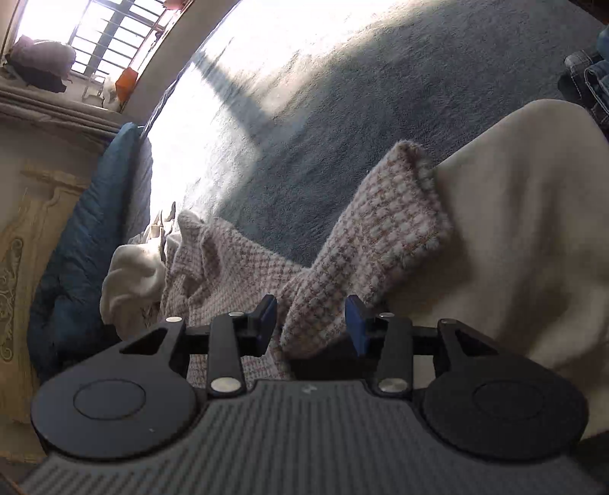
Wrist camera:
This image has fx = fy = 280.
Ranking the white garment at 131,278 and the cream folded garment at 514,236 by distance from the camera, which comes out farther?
It's the white garment.
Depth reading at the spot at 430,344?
Roughly 8.5 centimetres.
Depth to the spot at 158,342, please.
Roughly 7.7 centimetres.
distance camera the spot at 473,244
That's 16.4 centimetres.
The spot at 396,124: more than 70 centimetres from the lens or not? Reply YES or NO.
NO
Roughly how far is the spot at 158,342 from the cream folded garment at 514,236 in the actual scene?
19.1 centimetres or so.
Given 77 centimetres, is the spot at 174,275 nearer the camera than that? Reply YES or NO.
YES
